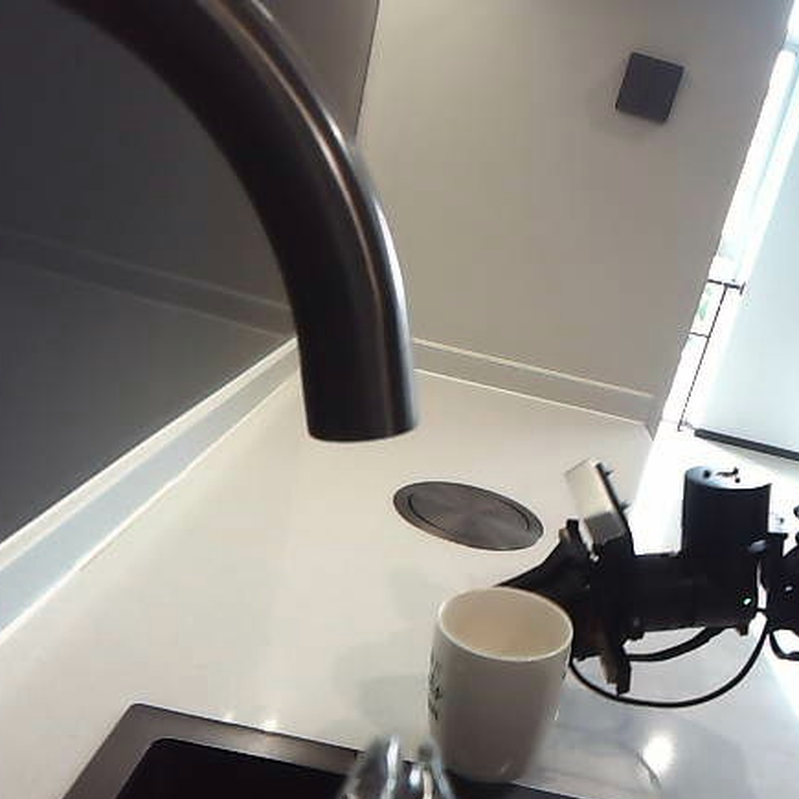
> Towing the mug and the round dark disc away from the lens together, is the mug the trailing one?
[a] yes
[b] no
[a] yes
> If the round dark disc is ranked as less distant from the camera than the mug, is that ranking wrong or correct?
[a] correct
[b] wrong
[b] wrong
